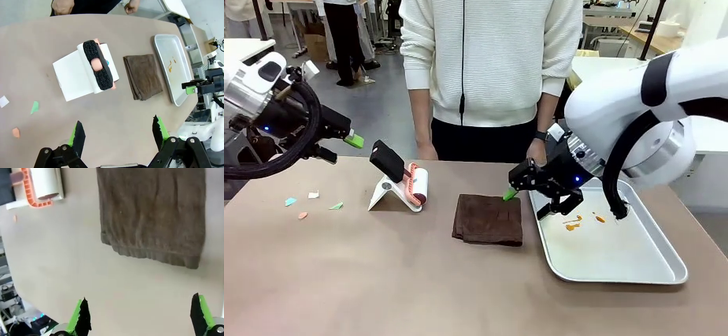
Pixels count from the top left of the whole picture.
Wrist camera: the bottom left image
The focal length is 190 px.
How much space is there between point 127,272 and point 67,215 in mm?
161

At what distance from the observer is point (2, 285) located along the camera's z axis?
5.882 ft

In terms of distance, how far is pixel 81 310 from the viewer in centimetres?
11.5

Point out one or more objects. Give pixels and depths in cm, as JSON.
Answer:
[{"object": "table", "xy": [69, 262], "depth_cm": 39.6}, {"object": "brown towel", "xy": [154, 194], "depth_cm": 22.4}]

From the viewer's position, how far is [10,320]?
5.991 feet

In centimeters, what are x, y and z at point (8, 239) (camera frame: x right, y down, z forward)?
(-38.0, -4.3, 62.8)

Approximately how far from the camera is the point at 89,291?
0.38m

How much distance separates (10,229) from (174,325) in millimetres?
573

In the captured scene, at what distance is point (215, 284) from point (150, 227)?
0.11 meters

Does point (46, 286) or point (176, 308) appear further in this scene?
point (46, 286)

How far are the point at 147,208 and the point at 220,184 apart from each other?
0.314 ft

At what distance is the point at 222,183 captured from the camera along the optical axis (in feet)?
0.57

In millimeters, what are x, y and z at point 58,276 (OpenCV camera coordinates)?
(-129, 60, 444)

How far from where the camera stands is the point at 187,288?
23.7cm

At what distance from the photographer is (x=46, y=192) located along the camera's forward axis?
1.005ft

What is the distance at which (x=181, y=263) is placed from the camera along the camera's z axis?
8.77 inches

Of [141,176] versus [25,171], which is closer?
[141,176]

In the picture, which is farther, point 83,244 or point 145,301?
point 83,244
